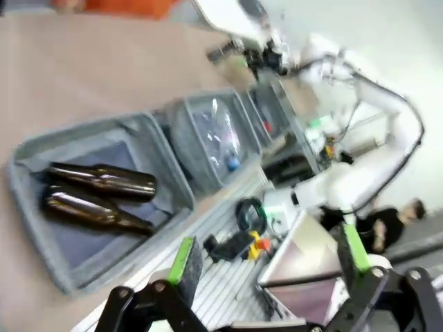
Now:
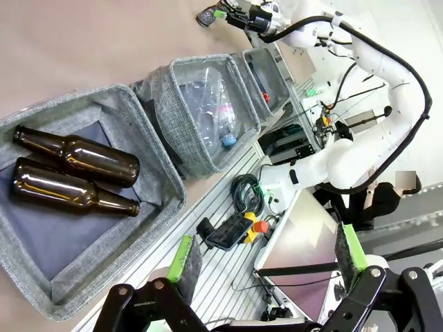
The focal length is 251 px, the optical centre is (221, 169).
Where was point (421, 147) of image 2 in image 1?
[424, 171]
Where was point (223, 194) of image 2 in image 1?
[228, 214]
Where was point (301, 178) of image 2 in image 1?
[301, 199]
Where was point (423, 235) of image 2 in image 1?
[429, 257]
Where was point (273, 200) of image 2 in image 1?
[276, 221]
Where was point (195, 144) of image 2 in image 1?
[204, 163]
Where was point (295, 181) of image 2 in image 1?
[296, 202]
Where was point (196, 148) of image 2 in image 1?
[204, 166]
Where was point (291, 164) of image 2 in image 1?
[292, 186]
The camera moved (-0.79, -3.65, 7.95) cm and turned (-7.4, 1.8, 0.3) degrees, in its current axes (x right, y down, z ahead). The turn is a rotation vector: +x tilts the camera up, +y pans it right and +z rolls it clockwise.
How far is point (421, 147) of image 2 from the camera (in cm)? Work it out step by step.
Match in image 1: (424, 171)
Lens distortion: too large to triangulate
Depth by eye ≈ 267.3 cm
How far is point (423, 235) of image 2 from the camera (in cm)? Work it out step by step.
Match in image 1: (429, 257)
Lens distortion: too large to triangulate
Depth by eye ≈ 215.0 cm
